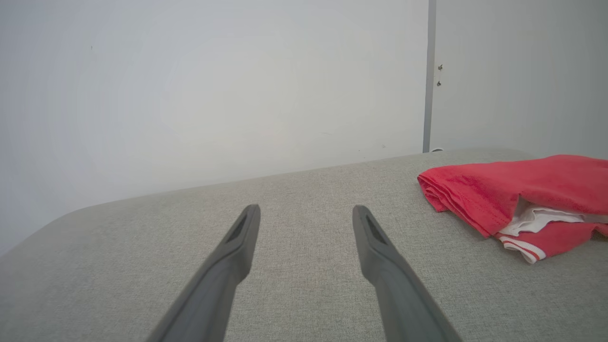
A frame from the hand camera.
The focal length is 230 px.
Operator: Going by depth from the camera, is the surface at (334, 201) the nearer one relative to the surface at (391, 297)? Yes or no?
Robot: no
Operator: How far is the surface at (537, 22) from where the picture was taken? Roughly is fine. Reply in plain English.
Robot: Close to 0.49m.
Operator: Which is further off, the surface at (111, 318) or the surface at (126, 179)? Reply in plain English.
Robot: Looks like the surface at (126, 179).
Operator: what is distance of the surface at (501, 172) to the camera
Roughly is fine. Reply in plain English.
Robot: 0.25m from the camera.
